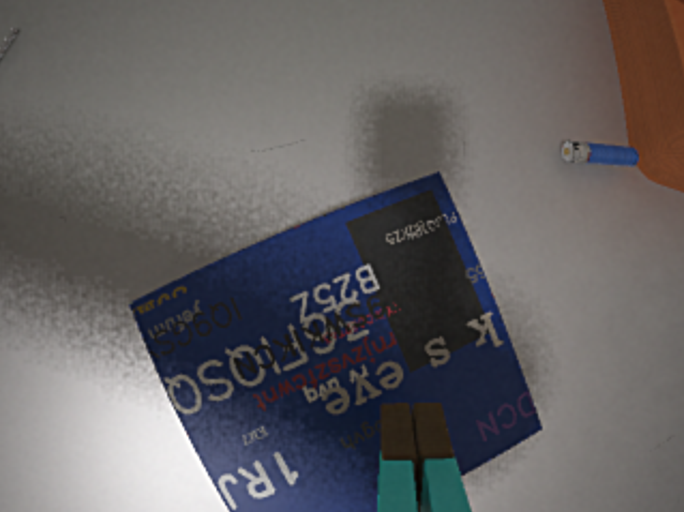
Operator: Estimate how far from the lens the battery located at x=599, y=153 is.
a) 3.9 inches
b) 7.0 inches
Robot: b)
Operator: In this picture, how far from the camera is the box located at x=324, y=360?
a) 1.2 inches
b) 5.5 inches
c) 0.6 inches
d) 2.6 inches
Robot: b)
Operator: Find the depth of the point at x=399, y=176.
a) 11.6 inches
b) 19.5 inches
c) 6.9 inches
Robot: c)
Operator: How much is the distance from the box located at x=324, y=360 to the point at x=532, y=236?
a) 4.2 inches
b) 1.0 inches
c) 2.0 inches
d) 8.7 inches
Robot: a)
